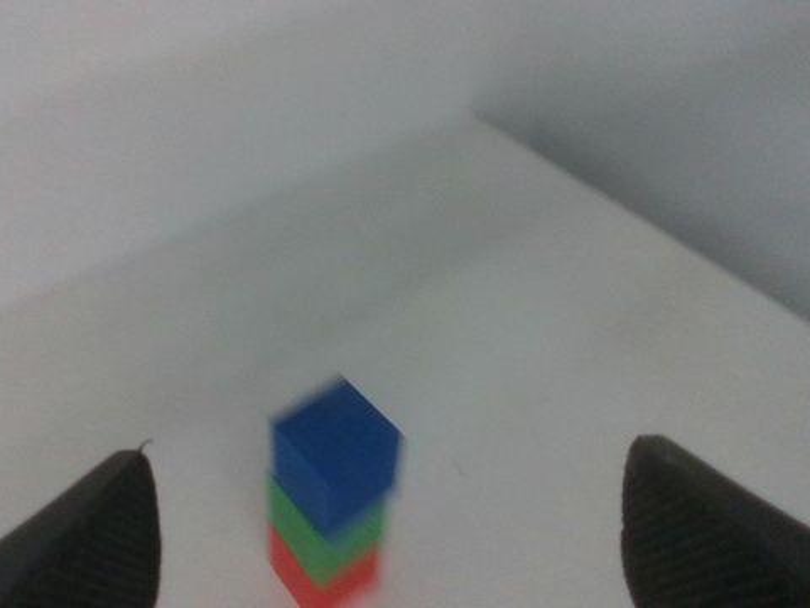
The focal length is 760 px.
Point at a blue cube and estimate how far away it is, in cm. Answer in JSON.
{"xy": [336, 455], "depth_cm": 39.3}
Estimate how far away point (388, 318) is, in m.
0.671
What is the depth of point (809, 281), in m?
0.840
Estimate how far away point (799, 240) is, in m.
0.829
